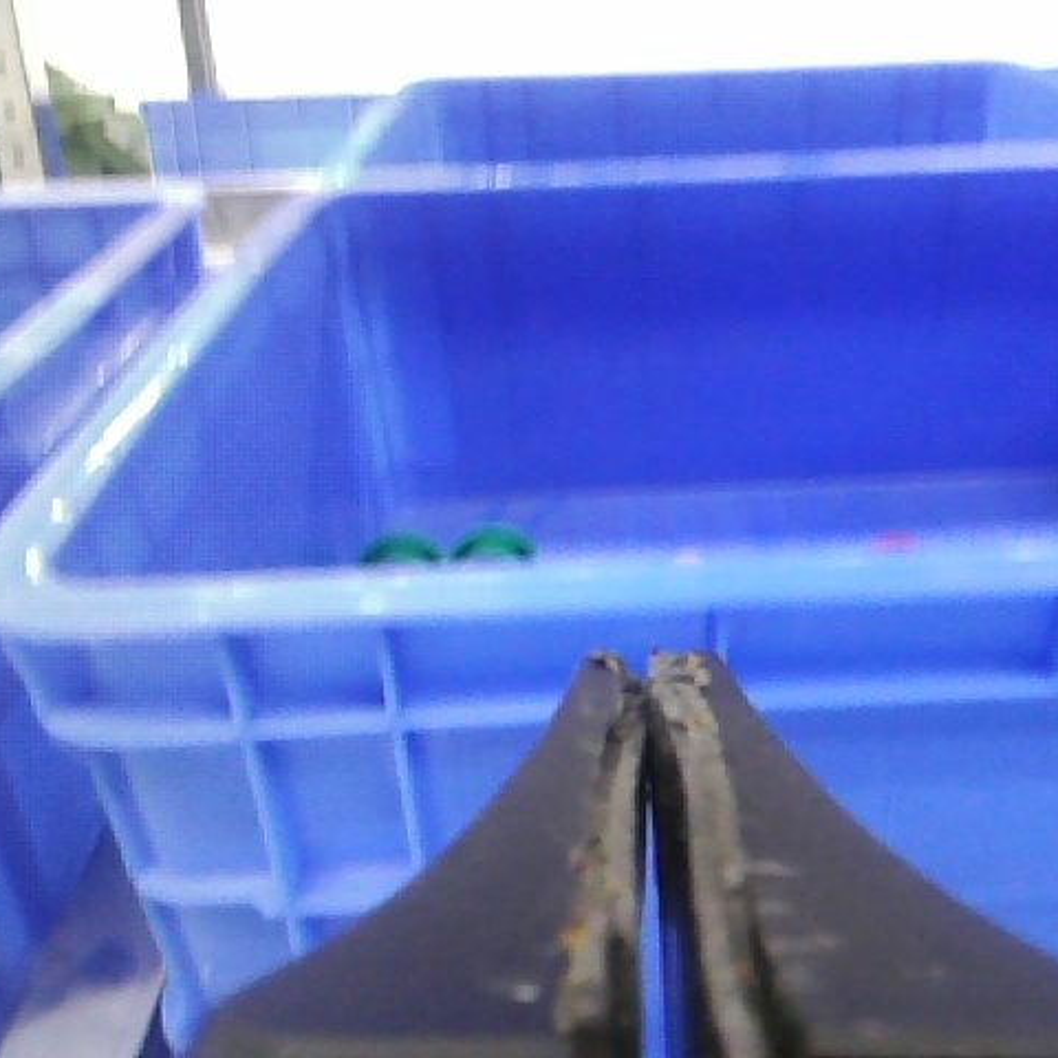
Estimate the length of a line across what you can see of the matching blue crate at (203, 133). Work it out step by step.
Physical size ≈ 8.2 cm
Opposite edges: (258, 100), (258, 168)
Size in the image = 168 - 100 = 68 px
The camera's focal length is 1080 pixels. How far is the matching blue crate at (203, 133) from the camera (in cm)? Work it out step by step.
Distance = focal length * physical size / size in the image = 1080 * 8.2 / 68 = 130.2 cm
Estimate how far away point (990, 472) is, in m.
0.55
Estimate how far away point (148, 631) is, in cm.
19.6
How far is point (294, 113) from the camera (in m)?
1.37
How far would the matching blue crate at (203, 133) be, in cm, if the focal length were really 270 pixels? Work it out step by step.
Distance = focal length * physical size / size in the image = 270 * 8.2 / 68 = 32.6 cm
